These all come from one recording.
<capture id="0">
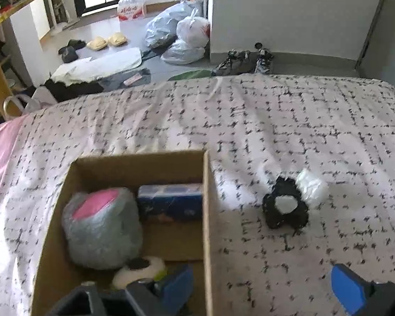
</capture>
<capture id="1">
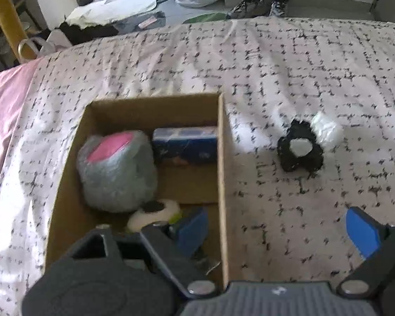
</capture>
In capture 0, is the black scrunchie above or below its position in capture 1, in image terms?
below
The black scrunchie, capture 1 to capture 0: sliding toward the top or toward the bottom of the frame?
toward the bottom
